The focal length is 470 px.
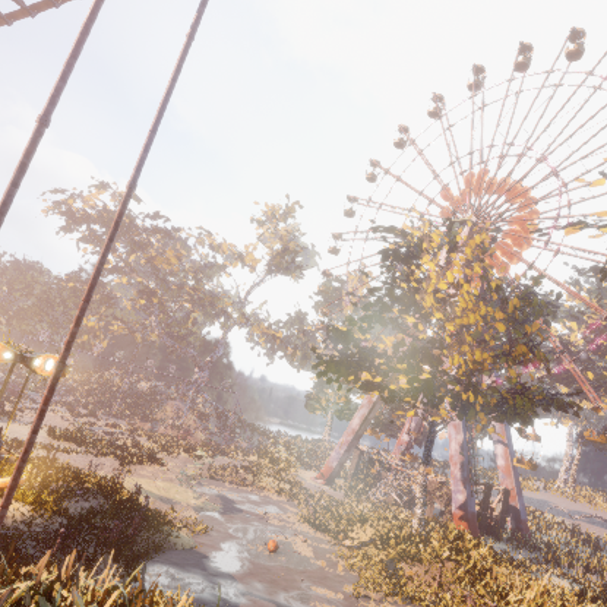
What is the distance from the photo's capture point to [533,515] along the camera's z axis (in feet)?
150

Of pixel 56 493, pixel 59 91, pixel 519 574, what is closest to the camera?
pixel 59 91

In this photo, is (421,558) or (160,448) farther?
(160,448)

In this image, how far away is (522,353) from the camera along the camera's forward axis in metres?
24.2

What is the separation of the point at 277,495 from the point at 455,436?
1404 centimetres

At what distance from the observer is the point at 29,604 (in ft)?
23.6

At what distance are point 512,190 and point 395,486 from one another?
30.2 meters

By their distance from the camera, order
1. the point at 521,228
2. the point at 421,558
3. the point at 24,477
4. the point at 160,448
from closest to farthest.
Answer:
the point at 24,477, the point at 421,558, the point at 160,448, the point at 521,228

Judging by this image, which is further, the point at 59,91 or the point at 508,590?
the point at 508,590

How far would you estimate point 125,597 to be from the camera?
7.90 m

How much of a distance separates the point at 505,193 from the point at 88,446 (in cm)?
4184

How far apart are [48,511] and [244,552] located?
27.4 feet

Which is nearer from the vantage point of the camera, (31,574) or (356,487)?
(31,574)

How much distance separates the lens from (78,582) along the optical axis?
822cm

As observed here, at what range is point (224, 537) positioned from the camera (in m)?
20.3

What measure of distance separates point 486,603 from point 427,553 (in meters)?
5.61

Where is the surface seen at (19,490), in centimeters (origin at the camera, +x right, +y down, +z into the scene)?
(-830, 555, 1418)

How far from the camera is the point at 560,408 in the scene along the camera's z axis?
24.6 m

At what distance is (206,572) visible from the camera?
15880mm

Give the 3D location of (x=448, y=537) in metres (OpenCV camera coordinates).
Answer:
(7.85, 12.64, 24.51)

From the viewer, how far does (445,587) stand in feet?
62.3

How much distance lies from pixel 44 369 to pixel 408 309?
606 inches

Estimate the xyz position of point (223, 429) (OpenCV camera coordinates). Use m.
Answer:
(-10.06, 16.21, 60.13)
